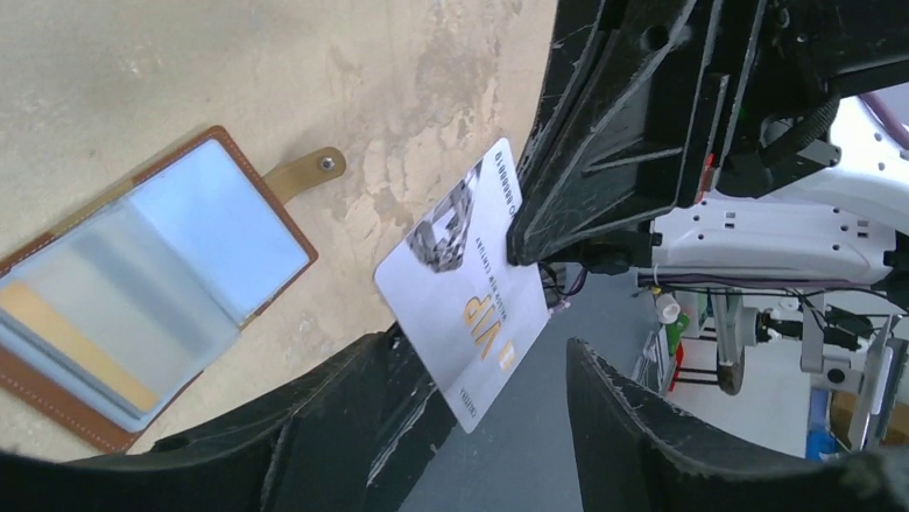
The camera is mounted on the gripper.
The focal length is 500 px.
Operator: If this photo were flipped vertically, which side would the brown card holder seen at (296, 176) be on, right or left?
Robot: left
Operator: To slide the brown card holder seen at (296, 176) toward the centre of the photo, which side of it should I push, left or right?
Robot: left
